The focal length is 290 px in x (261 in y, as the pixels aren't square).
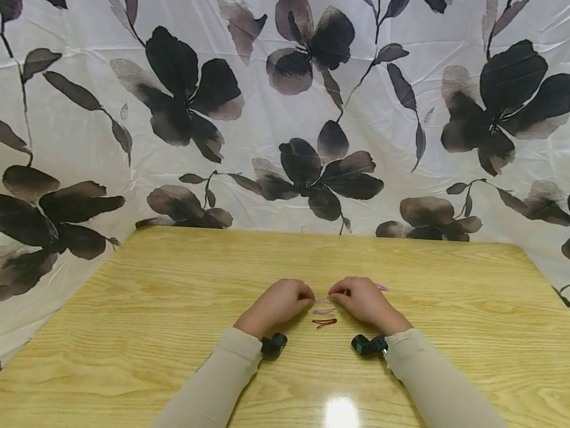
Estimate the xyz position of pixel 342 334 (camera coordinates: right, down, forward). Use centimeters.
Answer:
(10.5, 24.3, 51.6)

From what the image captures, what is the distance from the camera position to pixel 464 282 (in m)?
0.58

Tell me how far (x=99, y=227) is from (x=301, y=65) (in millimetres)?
575

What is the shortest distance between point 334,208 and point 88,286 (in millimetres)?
555

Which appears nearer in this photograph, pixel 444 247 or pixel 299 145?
pixel 299 145

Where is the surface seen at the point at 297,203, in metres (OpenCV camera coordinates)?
(0.031, -0.030, 0.700)

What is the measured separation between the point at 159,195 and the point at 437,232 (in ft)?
2.33

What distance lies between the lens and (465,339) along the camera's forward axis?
48.4 cm

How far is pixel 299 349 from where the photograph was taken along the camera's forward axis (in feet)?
1.65

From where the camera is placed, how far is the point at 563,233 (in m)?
0.51

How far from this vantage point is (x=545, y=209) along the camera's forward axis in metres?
0.53

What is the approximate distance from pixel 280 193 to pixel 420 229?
371 mm

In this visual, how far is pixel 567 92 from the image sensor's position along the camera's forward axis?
0.41m

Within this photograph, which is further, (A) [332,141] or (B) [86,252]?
(B) [86,252]

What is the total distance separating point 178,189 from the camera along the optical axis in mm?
757

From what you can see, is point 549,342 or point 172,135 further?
point 172,135

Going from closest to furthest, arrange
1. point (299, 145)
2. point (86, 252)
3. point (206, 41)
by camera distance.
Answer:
point (206, 41)
point (299, 145)
point (86, 252)

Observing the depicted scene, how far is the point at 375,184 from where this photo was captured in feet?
2.07

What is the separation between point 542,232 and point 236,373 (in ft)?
2.22

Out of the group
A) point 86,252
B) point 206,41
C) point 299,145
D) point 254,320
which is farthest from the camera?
point 86,252

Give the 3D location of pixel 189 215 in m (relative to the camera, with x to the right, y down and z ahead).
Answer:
(-0.244, 0.004, 0.796)

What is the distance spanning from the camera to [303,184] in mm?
663

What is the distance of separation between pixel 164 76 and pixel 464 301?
0.77m
